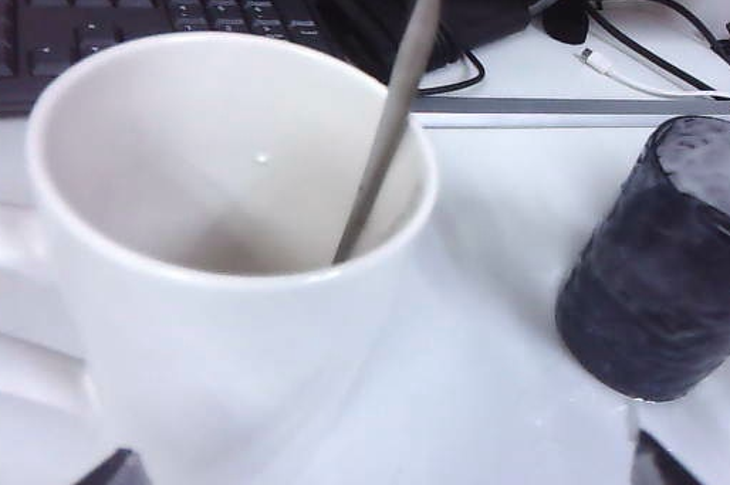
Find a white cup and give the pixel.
(222, 288)

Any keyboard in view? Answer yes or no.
Yes.

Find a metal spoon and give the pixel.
(392, 116)

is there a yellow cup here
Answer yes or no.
No.

